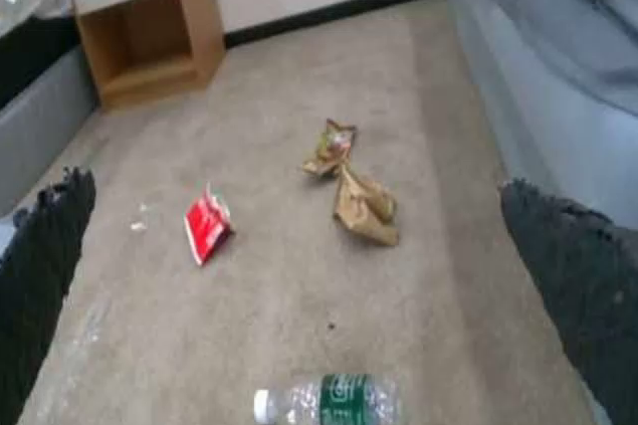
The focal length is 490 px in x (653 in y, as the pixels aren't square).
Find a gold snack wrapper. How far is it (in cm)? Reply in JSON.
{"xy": [366, 205], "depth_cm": 85.2}
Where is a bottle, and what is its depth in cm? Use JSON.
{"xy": [330, 408], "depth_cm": 57.7}
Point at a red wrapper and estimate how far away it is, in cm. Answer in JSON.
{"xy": [209, 217], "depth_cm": 100.2}
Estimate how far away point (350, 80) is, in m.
1.393
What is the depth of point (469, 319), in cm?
69.3
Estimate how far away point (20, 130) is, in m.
1.427
